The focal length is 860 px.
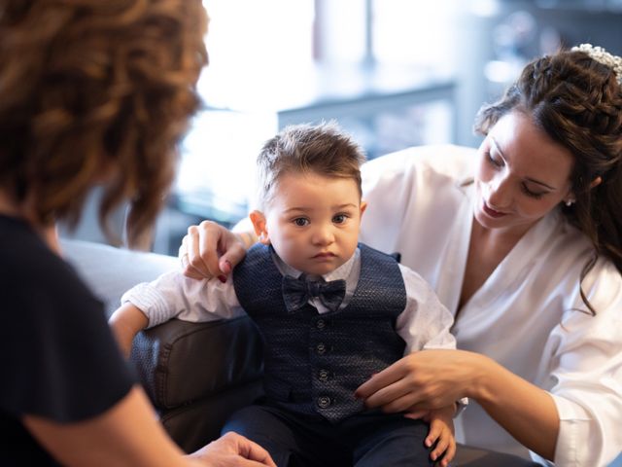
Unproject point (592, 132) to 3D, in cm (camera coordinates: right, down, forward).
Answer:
(47, -17, 145)

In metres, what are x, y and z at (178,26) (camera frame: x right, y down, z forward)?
(-0.13, -0.20, 0.84)

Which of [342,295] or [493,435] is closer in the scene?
[342,295]

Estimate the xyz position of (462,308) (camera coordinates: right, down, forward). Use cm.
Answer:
(30, 15, 171)

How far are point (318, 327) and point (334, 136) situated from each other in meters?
0.32

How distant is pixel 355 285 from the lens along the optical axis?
4.73 ft

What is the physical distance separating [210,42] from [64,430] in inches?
123

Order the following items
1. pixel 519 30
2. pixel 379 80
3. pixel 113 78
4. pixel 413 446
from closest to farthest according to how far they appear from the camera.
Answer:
pixel 113 78
pixel 413 446
pixel 379 80
pixel 519 30

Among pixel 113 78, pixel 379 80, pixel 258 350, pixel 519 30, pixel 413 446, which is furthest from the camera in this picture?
pixel 519 30

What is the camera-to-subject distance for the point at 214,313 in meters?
1.51

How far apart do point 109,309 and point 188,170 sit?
6.59 ft

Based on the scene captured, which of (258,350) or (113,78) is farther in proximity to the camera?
(258,350)

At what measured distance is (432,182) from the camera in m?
1.78

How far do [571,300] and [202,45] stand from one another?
0.93 metres

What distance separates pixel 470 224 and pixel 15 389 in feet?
3.62

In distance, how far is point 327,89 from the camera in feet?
11.5

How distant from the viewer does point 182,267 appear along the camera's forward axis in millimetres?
1519

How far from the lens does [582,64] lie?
1.50m

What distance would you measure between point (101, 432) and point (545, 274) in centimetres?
102

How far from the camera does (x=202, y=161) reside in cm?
354

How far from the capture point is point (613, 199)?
5.10ft

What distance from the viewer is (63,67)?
0.78 metres

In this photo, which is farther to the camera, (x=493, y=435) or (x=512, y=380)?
(x=493, y=435)
